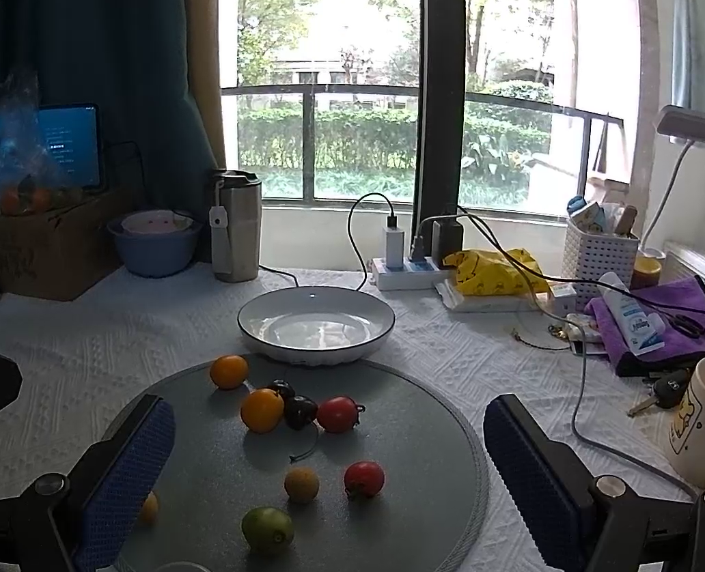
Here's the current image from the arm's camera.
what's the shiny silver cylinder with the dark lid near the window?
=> It's a stainless steel tumbler.
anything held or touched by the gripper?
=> Nothing
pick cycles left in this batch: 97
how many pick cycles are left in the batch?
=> 97 pick cycles
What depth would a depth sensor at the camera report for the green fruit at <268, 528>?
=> Around 0.215 m.
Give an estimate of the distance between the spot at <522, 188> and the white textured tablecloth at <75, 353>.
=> Close to 2.223 m.
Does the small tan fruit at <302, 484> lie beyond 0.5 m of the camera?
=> no
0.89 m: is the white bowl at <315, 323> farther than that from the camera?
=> no
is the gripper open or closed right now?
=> The gripper is open.
